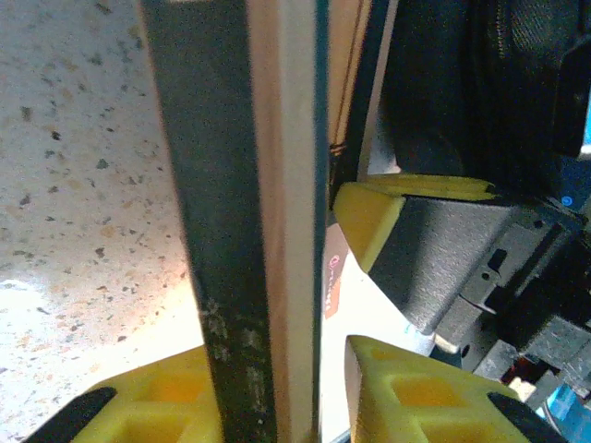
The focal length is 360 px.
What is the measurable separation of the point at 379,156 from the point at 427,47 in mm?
62

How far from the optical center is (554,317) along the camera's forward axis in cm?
10.7

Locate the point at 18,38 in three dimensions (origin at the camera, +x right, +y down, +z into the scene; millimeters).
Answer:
(-56, -37, 72)

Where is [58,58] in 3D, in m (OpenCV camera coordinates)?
(-0.052, -0.036, 0.078)

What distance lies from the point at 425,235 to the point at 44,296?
0.12 metres

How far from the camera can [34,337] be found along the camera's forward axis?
3.87 inches

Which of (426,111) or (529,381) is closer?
(529,381)

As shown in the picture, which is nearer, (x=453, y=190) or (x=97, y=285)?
(x=97, y=285)

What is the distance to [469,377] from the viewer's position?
6.8 centimetres

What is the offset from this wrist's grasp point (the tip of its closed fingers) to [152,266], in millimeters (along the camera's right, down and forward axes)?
(-49, -19, 26)

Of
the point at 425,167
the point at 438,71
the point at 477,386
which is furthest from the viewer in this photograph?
the point at 425,167

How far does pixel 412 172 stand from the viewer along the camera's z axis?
0.22m

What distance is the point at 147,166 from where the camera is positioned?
104 mm

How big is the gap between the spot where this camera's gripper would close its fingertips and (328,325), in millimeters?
166

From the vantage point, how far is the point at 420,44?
16.9 cm

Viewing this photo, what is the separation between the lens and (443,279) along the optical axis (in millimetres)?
134

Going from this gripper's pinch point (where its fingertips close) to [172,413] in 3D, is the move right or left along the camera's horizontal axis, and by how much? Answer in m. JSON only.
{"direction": "left", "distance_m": 0.021}

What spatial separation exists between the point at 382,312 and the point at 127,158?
0.30 m

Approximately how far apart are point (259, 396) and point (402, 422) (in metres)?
0.02

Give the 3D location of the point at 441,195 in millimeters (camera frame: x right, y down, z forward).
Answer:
(55, -10, 136)

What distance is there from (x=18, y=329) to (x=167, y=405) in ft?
0.21

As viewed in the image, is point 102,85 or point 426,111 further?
point 426,111

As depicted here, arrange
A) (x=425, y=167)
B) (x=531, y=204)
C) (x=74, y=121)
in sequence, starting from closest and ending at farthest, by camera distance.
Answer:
(x=74, y=121), (x=531, y=204), (x=425, y=167)

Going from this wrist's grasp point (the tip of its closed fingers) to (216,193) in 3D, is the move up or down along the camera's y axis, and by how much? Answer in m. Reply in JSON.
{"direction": "up", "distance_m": 0.038}

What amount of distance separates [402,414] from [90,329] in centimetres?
9.7

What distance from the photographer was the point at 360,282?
27.0 cm

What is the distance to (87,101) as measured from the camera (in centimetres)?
8.6
